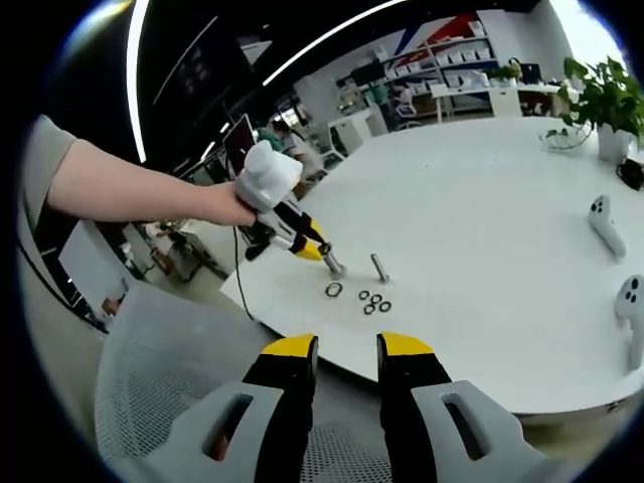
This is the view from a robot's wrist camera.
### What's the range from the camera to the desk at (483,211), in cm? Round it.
Close to 35 cm.

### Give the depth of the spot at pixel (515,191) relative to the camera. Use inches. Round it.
About 13 in.

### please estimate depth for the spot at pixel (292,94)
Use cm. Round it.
It's 463 cm away.

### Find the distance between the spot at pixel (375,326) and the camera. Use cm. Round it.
Approximately 29 cm.

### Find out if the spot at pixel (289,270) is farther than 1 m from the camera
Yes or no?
no

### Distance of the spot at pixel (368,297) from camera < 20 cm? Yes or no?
no

